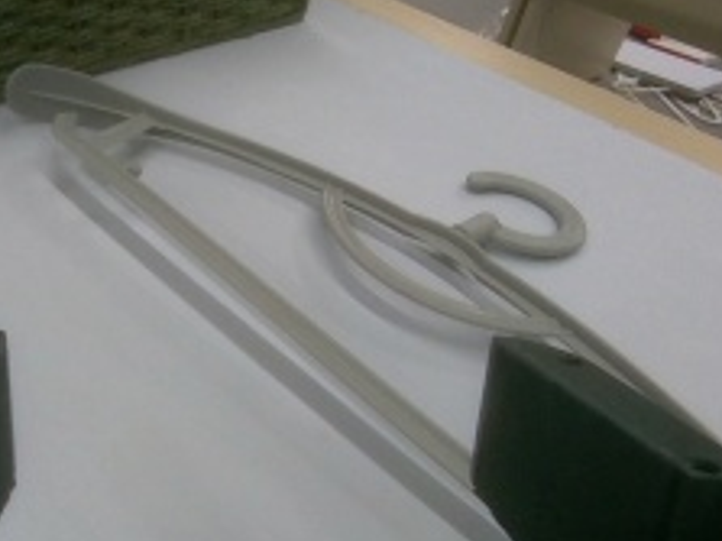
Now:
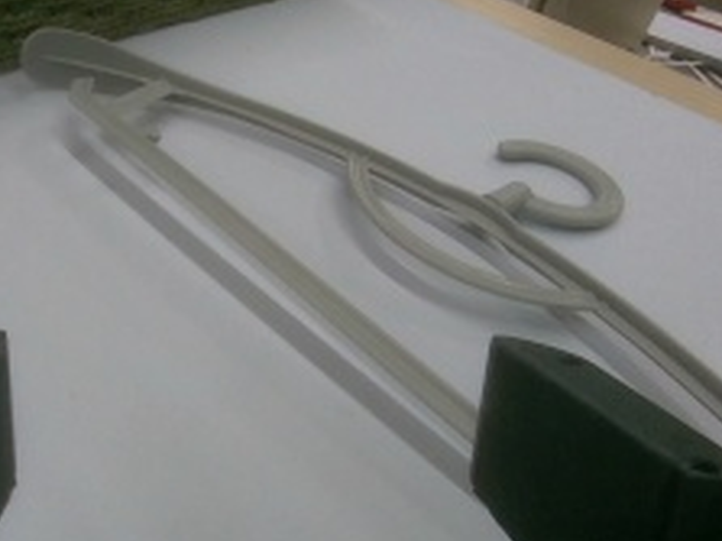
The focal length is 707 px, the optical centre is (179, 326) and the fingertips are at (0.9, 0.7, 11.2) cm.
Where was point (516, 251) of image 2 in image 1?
[485, 280]
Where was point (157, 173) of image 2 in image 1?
[138, 205]
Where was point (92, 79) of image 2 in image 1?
[75, 113]
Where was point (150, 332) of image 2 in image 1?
[132, 360]
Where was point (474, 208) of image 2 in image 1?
[443, 238]
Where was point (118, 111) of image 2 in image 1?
[100, 145]
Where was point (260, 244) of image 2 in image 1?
[239, 274]
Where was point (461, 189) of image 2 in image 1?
[431, 220]
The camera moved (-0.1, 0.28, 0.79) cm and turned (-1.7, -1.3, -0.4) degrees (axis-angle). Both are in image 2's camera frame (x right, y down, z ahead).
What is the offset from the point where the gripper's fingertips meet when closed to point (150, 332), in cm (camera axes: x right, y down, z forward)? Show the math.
Match in image 1: (132, 360)
Lens distortion: small
Without the rotation = (132, 360) rotated by (1.7, 1.3, 0.4) degrees = (148, 339)
Disparity in y = 339 - 332 = 7 px, too small to triangulate
Estimated depth: about 24.8 cm
Right of the camera = (x - centre x) * depth / focal length = (150 - 179) * 24.8 / 707 = -1.0 cm
Down from the camera = (y - centre y) * depth / focal length = (332 - 326) * 24.8 / 707 = 0.2 cm
Offset = (right, down, depth) - fingertips = (-1.0, 0.2, 24.8) - (0.9, 0.7, 11.2) = (-1.9, -0.5, 13.6) cm
Between the fingers? no
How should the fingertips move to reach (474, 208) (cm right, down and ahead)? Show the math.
Match in image 1: (443, 238)
Lens distortion: small, but the parallax is too slight for a reliable depth
Estimated depth: about 29.0 cm
Right of the camera = (x - centre x) * depth / focal length = (474 - 179) * 29.0 / 707 = 12.1 cm
Down from the camera = (y - centre y) * depth / focal length = (208 - 326) * 29.0 / 707 = -4.8 cm
Offset = (right, down, depth) - fingertips = (12.1, -4.8, 29.0) - (0.9, 0.7, 11.2) = (11.2, -5.5, 17.8) cm
Between the fingers? no
